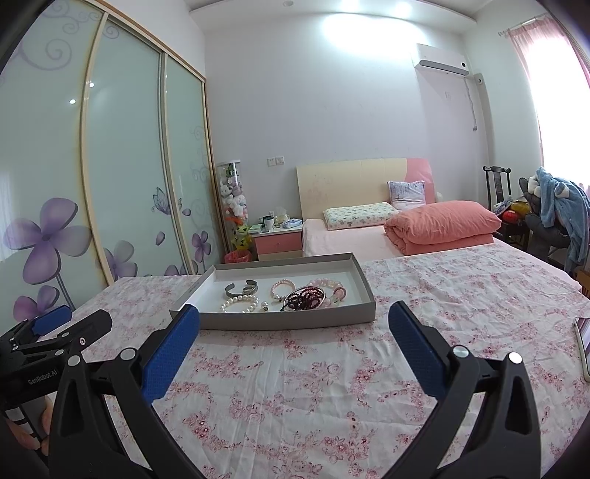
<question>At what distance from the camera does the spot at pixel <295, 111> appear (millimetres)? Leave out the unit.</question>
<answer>2104</answer>
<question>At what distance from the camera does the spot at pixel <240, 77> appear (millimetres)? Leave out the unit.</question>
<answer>2004</answer>
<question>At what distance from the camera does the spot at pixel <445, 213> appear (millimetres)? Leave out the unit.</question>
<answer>1119</answer>
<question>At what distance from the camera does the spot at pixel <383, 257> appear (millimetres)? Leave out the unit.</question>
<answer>1247</answer>
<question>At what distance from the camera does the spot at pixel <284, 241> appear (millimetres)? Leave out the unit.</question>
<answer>2099</answer>
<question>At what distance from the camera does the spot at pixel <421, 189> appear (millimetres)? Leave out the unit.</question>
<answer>2072</answer>
